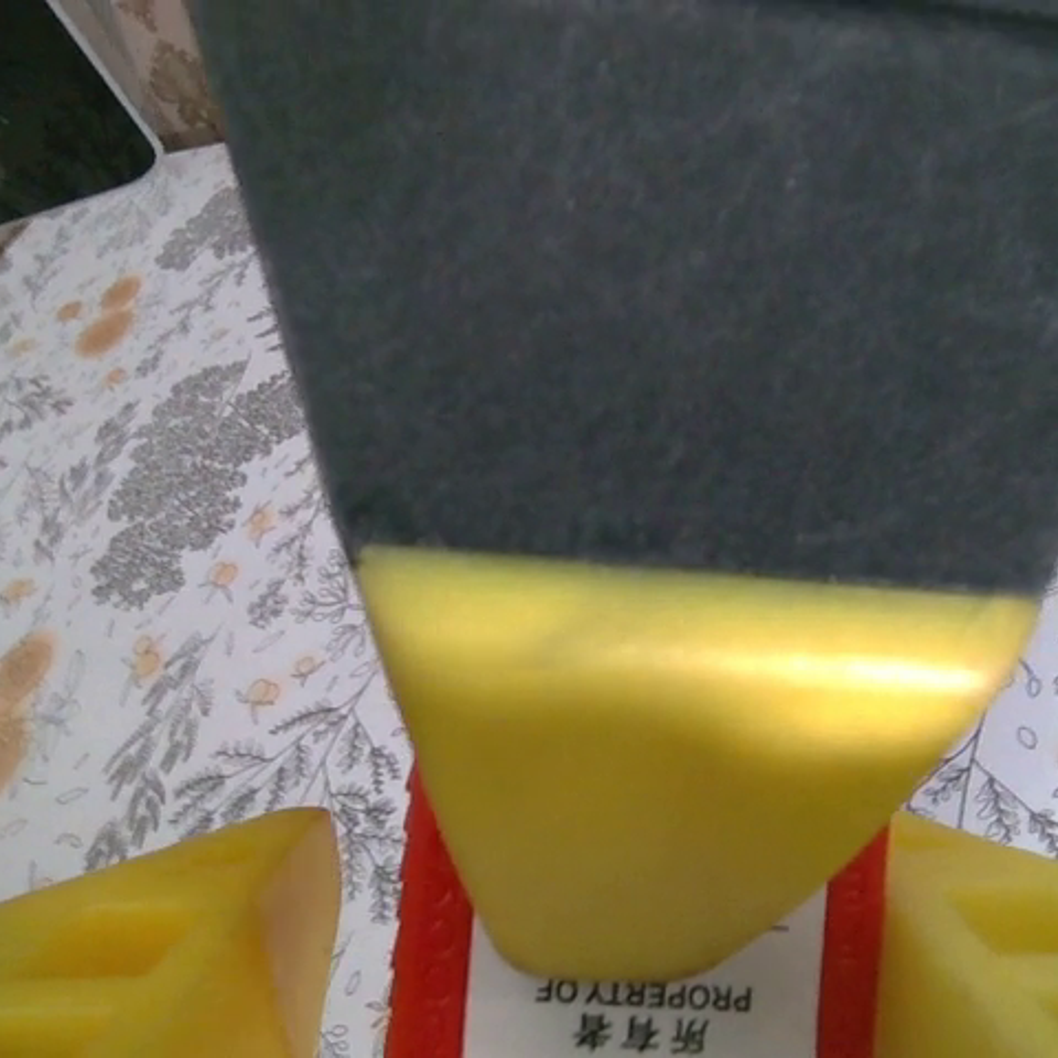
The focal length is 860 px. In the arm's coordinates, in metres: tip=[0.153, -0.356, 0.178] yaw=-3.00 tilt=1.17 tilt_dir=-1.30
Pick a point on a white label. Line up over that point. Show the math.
White label: at (664, 1006)
Spot straight below the gripper: below the image
Error right in the image ~ 0.012 m
Error up in the image ~ -0.018 m (as if seen from straight overhead; perspective puts the point's pixel above the landing spot)
Image right, in the arm's axes = (cos(yaw), sin(yaw)) = (cos(-3.00), sin(-3.00)) = (-0.990, -0.141)
Image up, in the arm's axes = (-sin(yaw), cos(yaw)) = (0.141, -0.990)
Move = error right * image right + error up * image up = 0.012 * (-0.990, -0.141) + (-0.018) * (0.141, -0.990) = (-0.014, 0.016) m
New position = tip + move = (0.153, -0.356) + (-0.014, 0.016) = (0.139, -0.340) m
Length of the move = sqrt((-0.014)**2 + 0.016**2) = 0.021 m
Lined up already (within 0.02 m)? 0.021 >= 0.02, so no
